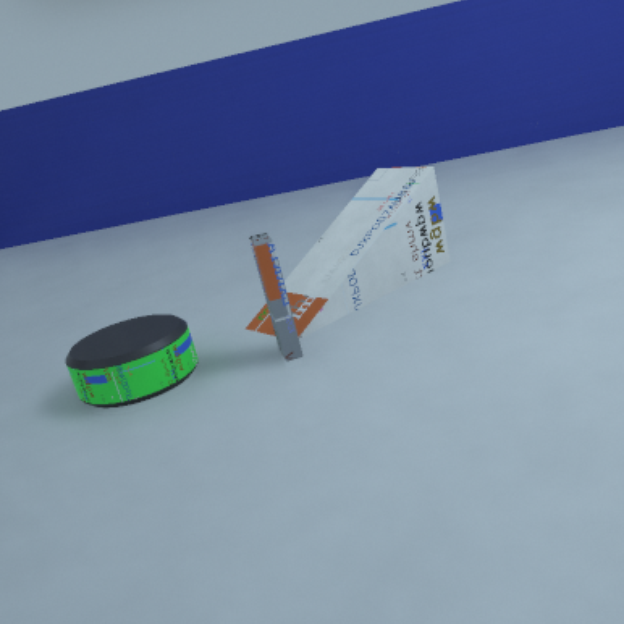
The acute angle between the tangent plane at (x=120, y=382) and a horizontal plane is 90°.
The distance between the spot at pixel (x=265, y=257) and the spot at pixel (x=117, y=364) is 11.7 cm.
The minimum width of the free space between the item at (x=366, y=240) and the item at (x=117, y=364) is 5.2 cm.
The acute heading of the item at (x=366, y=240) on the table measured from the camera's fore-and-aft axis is 55°.
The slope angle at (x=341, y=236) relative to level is 25°.
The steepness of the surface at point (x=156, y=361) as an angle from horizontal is 89°.
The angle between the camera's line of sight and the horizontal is 18°.
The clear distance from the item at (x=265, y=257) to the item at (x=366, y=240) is 0.4 cm.
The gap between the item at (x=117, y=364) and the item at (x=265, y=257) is 5.7 cm.
